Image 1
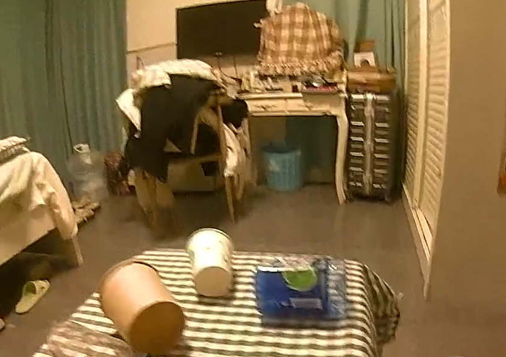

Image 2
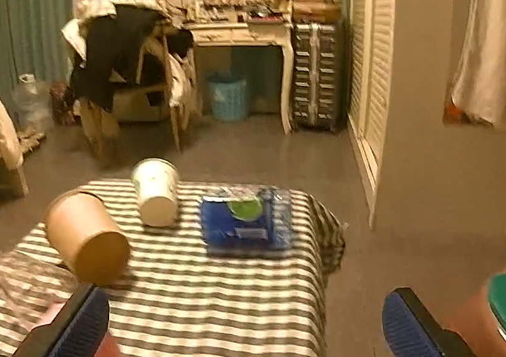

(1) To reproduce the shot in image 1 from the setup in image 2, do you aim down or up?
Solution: up
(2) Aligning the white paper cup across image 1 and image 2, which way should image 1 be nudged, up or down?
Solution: up
